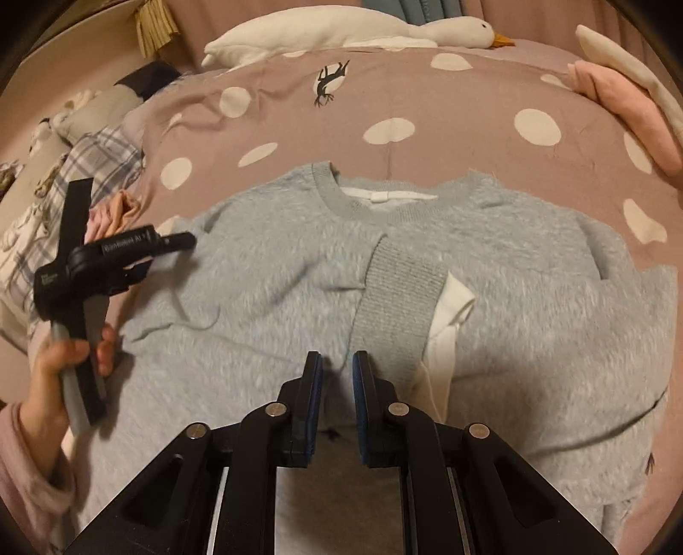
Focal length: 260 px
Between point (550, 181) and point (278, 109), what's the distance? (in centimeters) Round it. around 43 cm
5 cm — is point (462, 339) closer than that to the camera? no
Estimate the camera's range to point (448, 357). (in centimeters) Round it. around 12 cm
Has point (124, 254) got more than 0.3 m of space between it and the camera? no
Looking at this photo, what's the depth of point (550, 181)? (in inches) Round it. around 7 in
